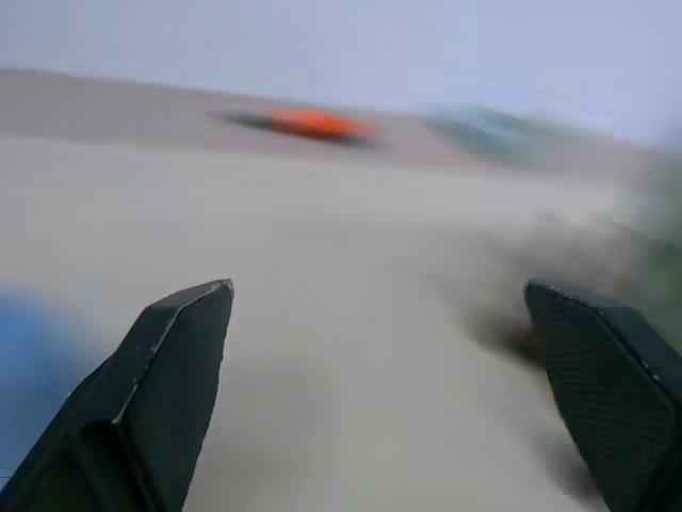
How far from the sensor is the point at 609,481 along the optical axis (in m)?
0.070

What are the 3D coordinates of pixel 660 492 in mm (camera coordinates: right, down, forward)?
(48, 35, 62)

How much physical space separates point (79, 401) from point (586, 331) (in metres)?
0.084

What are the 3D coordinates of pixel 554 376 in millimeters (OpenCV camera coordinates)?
(45, 25, 88)

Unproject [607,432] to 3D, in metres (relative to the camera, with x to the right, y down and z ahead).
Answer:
(0.046, 0.030, 0.071)

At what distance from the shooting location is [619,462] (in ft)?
0.223

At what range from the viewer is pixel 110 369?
0.205ft

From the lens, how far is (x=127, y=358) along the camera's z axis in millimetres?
64

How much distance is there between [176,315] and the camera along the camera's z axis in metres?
0.072

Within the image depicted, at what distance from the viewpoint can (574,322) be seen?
0.080m

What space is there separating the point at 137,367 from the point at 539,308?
3.21 inches

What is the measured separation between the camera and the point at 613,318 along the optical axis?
0.072 meters

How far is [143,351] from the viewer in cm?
6.5

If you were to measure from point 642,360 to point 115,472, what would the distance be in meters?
0.080

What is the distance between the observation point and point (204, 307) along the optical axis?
8.4cm
